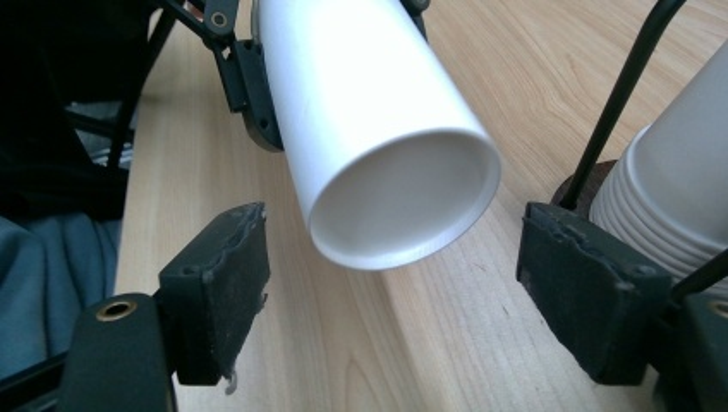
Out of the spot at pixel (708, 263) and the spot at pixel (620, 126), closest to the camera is the spot at pixel (708, 263).
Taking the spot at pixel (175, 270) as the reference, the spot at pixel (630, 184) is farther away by 88 mm.
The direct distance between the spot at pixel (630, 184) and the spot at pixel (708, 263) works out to 41 mm.
